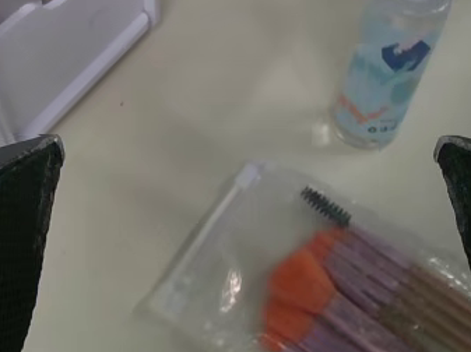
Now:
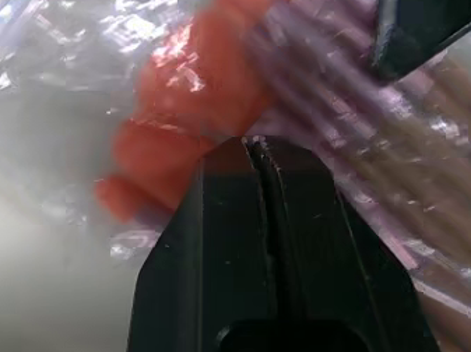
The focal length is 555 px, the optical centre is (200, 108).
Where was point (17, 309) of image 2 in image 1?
out of view
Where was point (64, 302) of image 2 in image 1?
out of view
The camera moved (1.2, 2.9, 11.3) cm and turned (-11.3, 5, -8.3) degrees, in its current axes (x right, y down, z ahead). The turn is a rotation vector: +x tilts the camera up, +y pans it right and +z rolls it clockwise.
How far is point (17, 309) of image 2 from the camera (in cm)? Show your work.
Match in image 1: out of view, so can't triangulate
Depth ≈ 9.7 cm
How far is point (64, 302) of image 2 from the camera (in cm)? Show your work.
Match in image 1: out of view, so can't triangulate
Depth ≈ 9.8 cm
